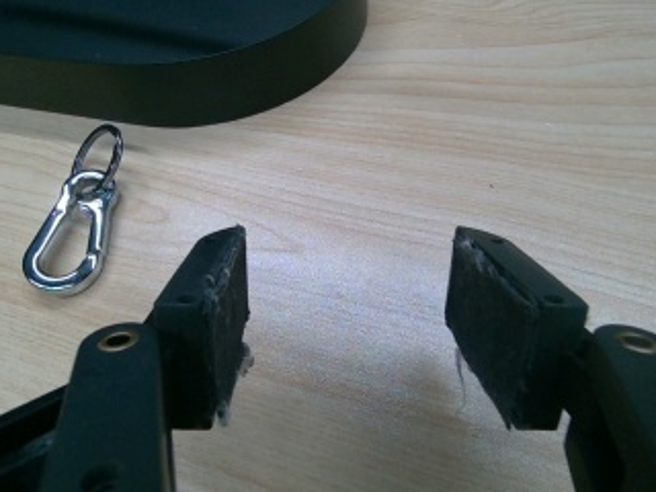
- Compute the depth of the surface at column 83, row 302 in camera coordinates. Report lengths in cm.
= 13.7
- If you stretched a string from the surface at column 234, row 25 straight to the surface at column 564, row 191, how long would it be (cm)?
= 16.4
- Give me the range from the camera to the surface at column 234, row 25. Report lengths in cm.
= 21.2
- Say the depth of the surface at column 462, row 380. Report lengths in cm.
= 11.7
- Please tell me the depth of the surface at column 261, row 238 as seen from the camera. Report lengths in cm.
= 14.6
- What's the range from the camera to the surface at column 564, row 191 (cm)?
= 14.8
- camera to the surface at column 454, row 177 distance pls
Report lengths in cm.
= 15.4
